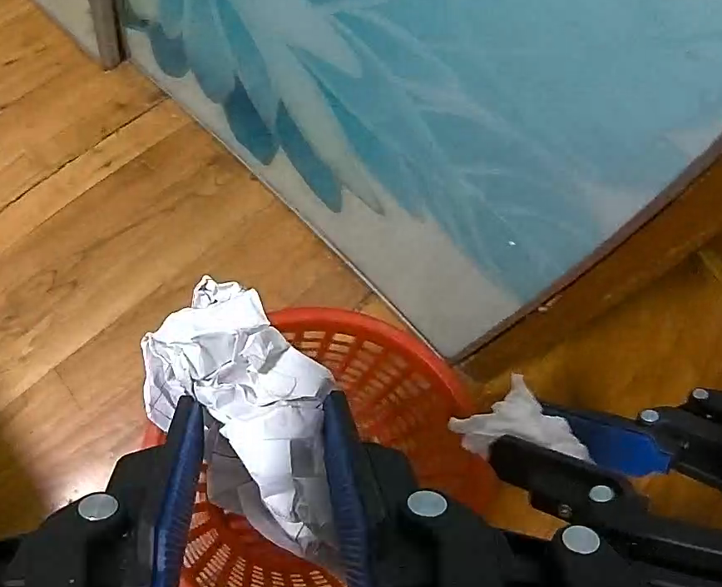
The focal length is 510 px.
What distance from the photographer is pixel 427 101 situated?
0.455 meters

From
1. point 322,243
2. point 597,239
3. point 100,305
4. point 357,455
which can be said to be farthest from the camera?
point 322,243

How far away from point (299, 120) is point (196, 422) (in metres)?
0.551

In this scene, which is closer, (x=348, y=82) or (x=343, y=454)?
(x=343, y=454)

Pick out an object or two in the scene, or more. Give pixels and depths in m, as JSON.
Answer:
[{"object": "red slatted basket", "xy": [392, 371], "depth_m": 0.473}]

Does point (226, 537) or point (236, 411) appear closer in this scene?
point (236, 411)

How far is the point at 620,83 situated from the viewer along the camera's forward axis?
1.045 feet

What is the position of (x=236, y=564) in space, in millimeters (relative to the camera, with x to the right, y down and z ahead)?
(-109, 263, 433)

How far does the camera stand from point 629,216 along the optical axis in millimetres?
393

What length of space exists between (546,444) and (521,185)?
315 mm

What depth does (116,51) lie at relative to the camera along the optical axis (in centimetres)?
75.7

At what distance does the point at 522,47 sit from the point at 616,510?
330mm

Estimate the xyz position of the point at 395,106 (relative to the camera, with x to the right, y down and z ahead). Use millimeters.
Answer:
(39, -183, 485)

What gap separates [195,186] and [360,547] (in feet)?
2.418

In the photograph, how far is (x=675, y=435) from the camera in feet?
0.553

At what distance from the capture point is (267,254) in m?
0.728

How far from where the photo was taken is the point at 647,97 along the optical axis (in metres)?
0.312

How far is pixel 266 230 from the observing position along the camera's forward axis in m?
0.741
